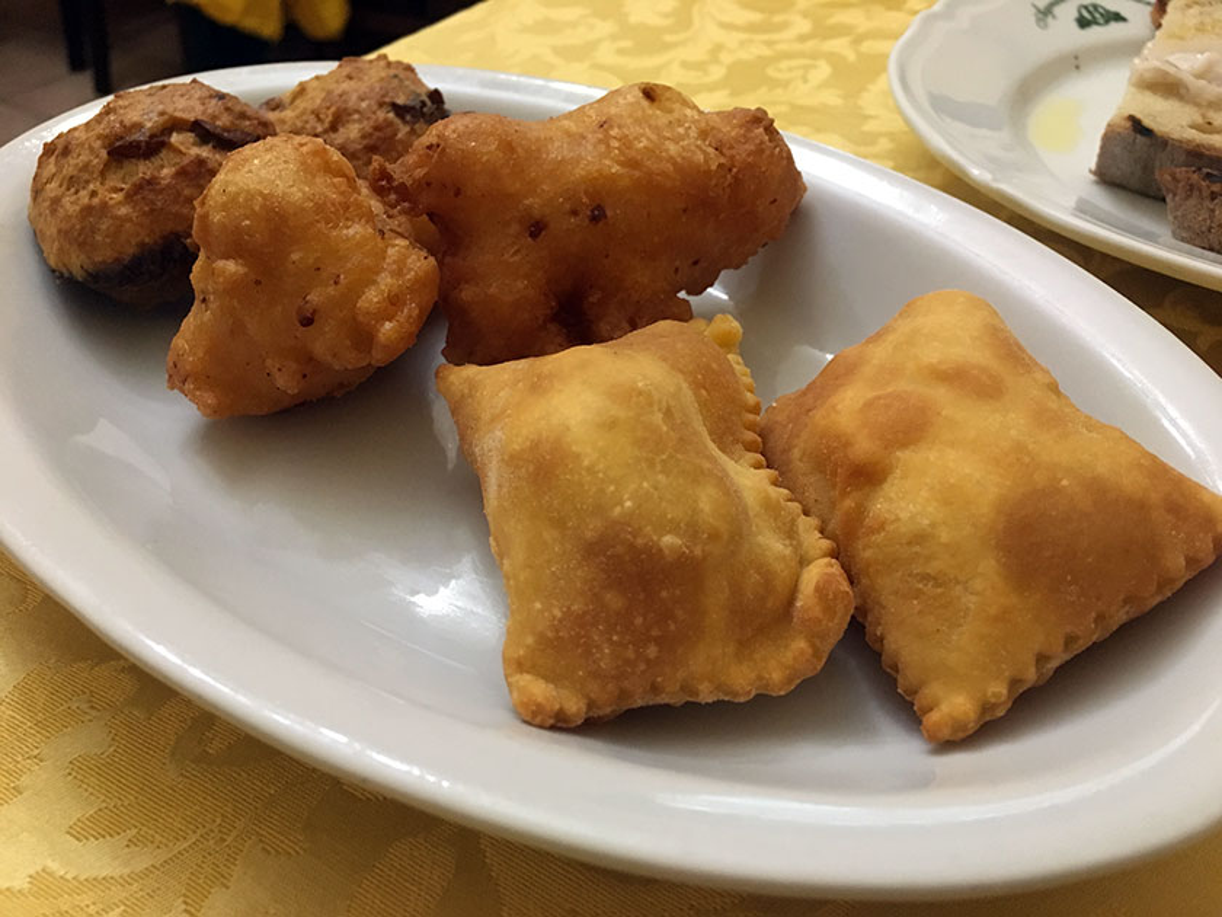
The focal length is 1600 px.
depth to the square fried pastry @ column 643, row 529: 0.262 metres.
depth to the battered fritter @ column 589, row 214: 0.324 metres.
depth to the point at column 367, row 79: 0.364 metres.
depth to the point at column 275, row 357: 0.317 metres.
